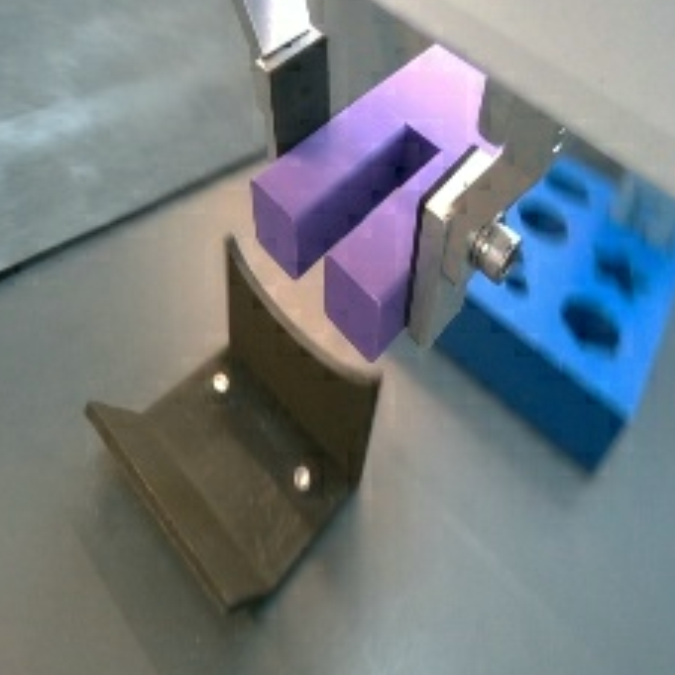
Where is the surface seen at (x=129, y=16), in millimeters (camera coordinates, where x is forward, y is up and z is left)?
(417, 219, 189)

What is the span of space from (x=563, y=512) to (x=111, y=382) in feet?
0.991

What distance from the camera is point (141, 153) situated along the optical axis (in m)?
0.411

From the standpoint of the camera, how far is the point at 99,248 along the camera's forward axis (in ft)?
1.243

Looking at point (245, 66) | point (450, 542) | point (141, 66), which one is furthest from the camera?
point (245, 66)

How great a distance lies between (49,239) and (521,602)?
15.15 inches

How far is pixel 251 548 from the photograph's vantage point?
25.1 centimetres

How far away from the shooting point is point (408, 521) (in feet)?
0.916

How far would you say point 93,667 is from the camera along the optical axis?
0.217 m

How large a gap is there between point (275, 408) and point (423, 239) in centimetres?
21.0

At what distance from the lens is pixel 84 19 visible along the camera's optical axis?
1.294ft

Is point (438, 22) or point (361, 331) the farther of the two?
point (361, 331)

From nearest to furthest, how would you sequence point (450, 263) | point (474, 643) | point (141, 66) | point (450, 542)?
point (450, 263), point (474, 643), point (450, 542), point (141, 66)

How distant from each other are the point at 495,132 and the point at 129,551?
0.787 feet

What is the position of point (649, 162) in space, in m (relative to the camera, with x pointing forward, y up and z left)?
(0.065, 0.019, -0.044)

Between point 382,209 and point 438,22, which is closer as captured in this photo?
point 438,22

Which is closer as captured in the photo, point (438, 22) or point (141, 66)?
point (438, 22)

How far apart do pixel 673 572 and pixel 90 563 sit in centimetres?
33.9

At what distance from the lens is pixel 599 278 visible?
0.356 m

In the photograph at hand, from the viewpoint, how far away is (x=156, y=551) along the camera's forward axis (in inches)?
9.86

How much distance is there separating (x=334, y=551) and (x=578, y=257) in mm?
262

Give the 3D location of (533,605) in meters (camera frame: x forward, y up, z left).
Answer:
(0.260, -0.113, -0.111)

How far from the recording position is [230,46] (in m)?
0.479
